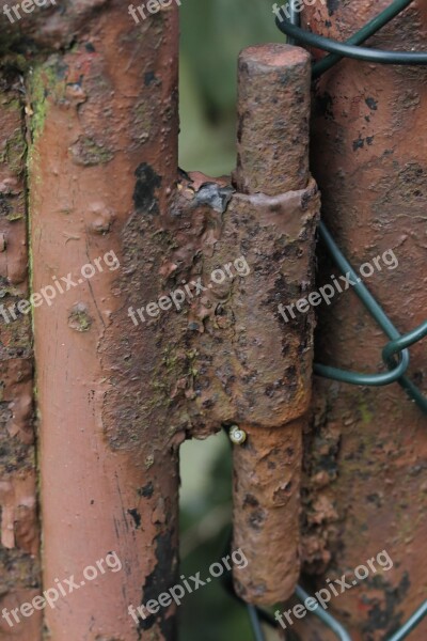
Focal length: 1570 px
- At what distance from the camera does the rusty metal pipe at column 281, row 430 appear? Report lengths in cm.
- 36.0cm.
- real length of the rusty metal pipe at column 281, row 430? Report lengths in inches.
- 4.9in.
